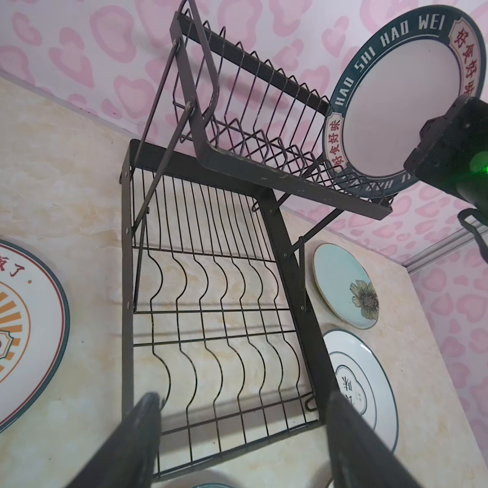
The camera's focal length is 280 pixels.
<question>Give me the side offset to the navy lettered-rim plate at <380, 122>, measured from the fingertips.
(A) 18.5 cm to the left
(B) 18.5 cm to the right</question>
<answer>B</answer>
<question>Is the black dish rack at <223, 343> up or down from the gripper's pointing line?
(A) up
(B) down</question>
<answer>B</answer>
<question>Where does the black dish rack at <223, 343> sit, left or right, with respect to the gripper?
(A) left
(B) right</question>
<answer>A</answer>
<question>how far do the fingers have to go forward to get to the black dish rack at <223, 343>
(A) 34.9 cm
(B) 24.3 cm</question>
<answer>B</answer>
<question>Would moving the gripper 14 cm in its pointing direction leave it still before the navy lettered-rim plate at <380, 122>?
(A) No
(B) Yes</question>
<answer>B</answer>
